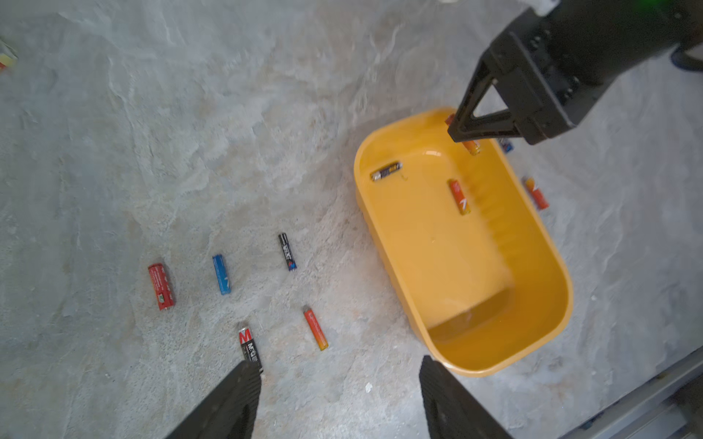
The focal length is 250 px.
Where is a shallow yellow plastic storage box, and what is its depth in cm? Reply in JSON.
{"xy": [477, 270], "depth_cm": 29.7}
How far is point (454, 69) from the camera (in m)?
0.358
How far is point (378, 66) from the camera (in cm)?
34.7
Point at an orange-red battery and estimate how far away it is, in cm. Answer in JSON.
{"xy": [308, 313], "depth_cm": 26.5}
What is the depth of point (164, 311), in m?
0.261
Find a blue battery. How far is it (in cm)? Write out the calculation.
Pixel: (218, 261)
Opposite edges: (217, 254), (226, 293)
Span in pixels = sqrt((226 - 217)**2 + (293 - 254)**2) = 40 px
True span ~ 4.1 cm
Depth = focal length * true span / span in pixels = 250 * 4.1 / 40 = 25.6 cm
